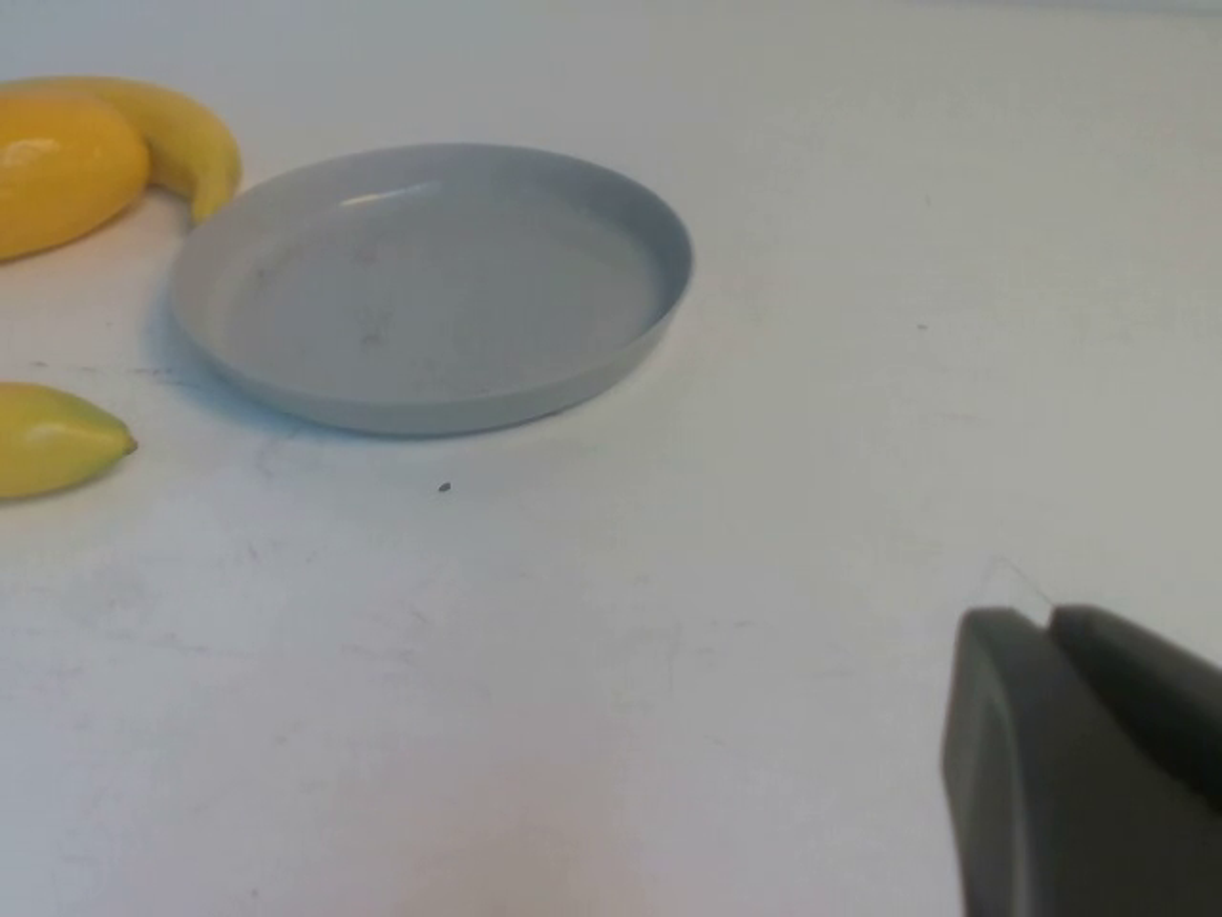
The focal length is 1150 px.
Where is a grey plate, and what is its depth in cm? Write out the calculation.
Location: (428, 289)
Endpoints: (167, 290), (684, 290)
Apparent size = 684 - 167 = 517 px
Real size ~ 19.2 cm
Distance from the camera = focal length * real size / apparent size = 1150 * 19.2 / 517 = 42.7 cm
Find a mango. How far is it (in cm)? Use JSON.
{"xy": [58, 170], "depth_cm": 46.0}
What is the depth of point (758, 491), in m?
0.373
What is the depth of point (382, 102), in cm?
60.8
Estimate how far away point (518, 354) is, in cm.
42.7
